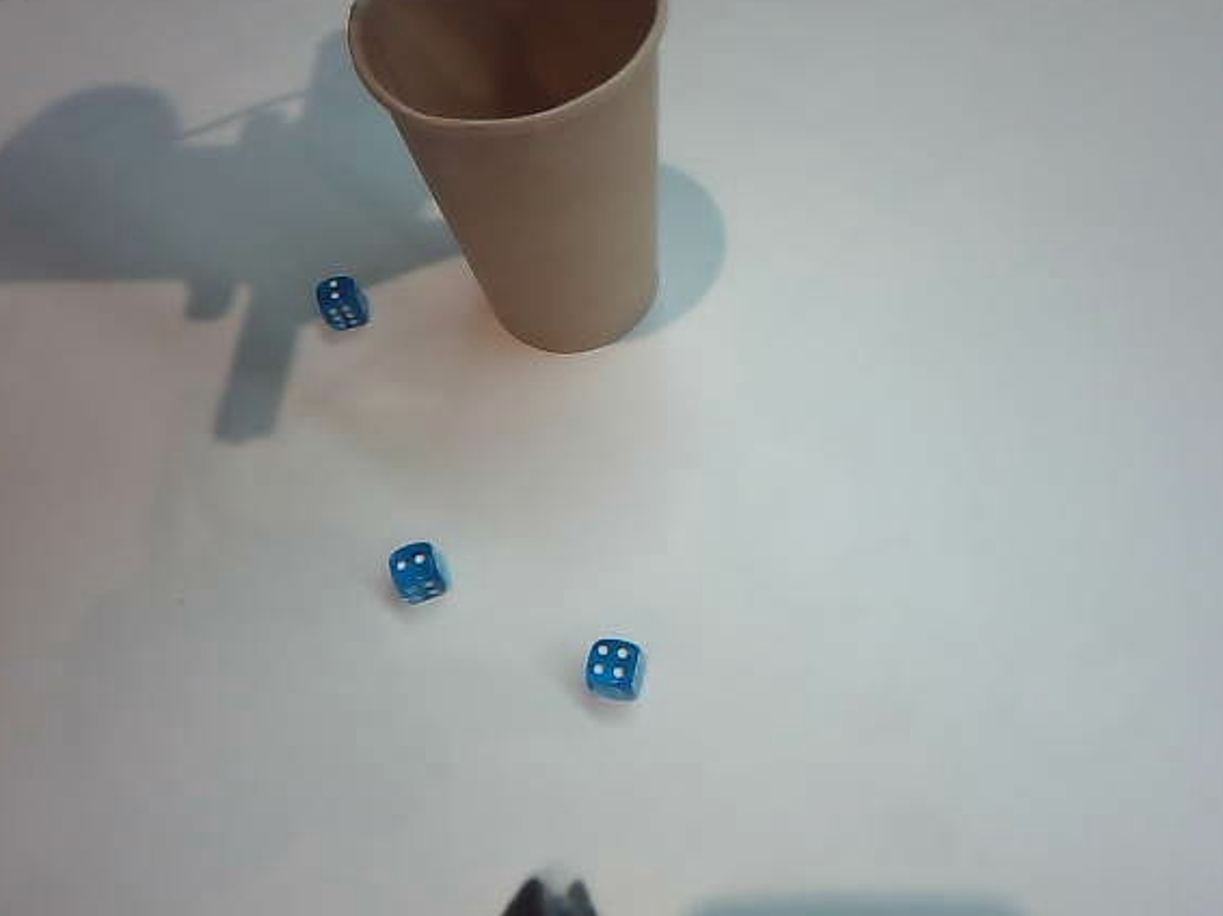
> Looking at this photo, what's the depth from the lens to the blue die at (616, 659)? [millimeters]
233 mm
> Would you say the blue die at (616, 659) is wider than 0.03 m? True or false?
False
